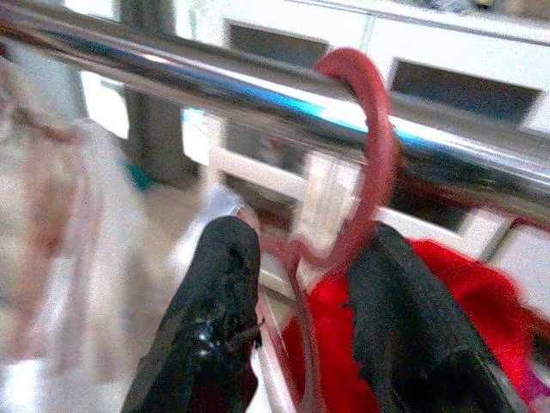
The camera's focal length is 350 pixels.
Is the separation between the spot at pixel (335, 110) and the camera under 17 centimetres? Yes.
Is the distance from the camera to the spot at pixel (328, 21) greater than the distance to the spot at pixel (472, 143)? Yes.
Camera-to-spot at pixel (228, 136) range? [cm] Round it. Depth: 86 centimetres.
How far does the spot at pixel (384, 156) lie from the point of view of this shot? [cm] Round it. I'd estimate 8 centimetres.
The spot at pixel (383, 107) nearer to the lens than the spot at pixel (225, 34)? Yes.
